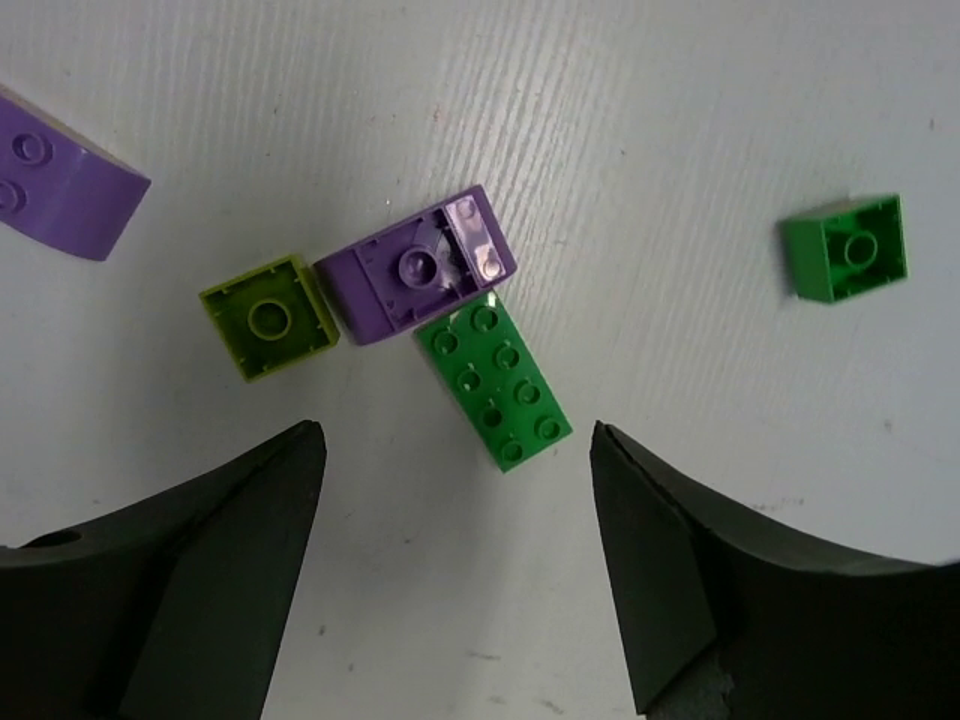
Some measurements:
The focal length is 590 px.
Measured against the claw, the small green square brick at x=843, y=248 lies right.
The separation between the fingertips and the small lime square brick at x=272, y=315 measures 79mm.
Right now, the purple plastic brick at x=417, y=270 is 65mm from the gripper tips.
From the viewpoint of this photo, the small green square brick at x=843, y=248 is 208mm away.
